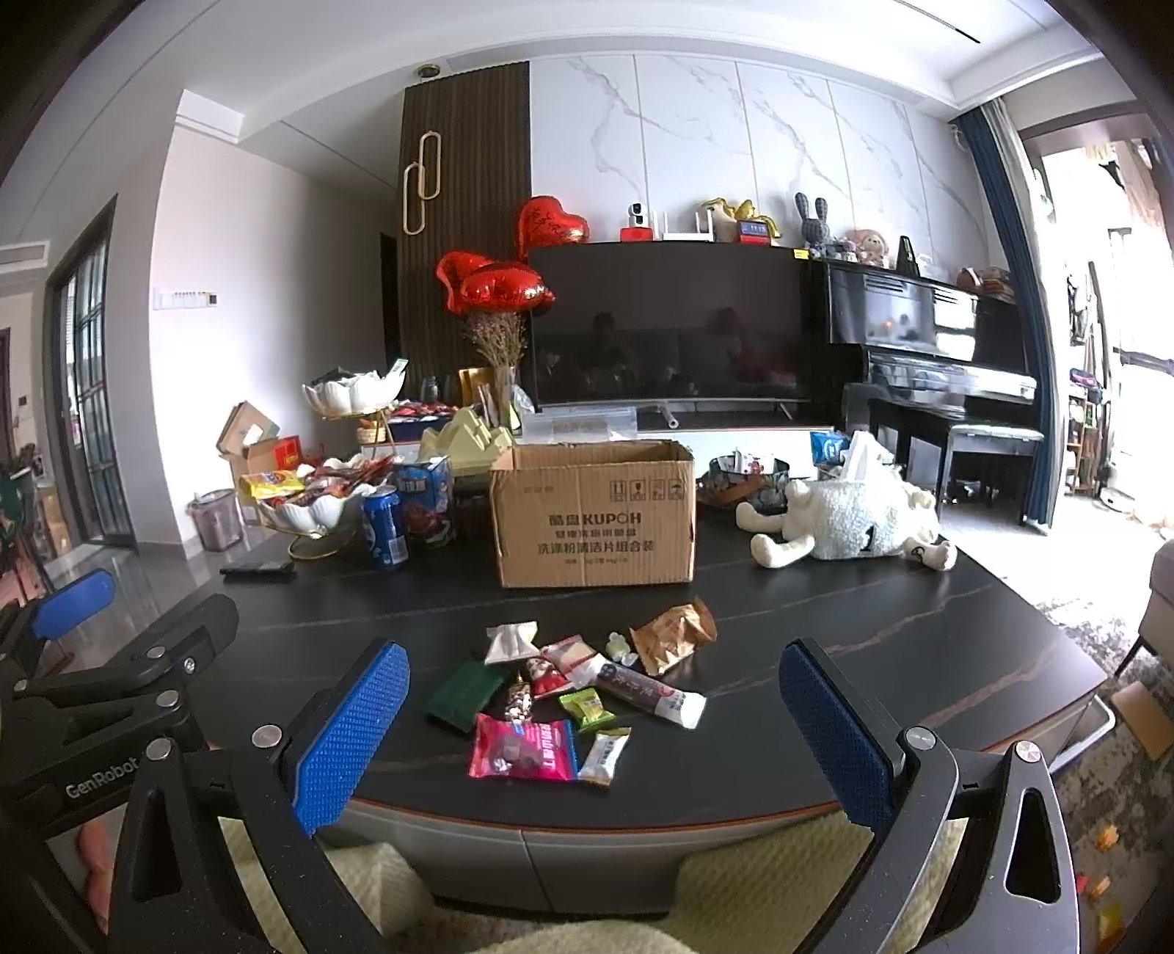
**Question:** Is a brown crinkled packet visible? (Y/N)
**Answer:** Y

**Question:** Can you see the pink glossy packet? (Y/N)
**Answer:** Y

**Question:** Locate a long dark-and-white bar wrapper with one point.
**Answer:** 652,694

**Question:** Can you see the dark green flat packet? (Y/N)
**Answer:** Y

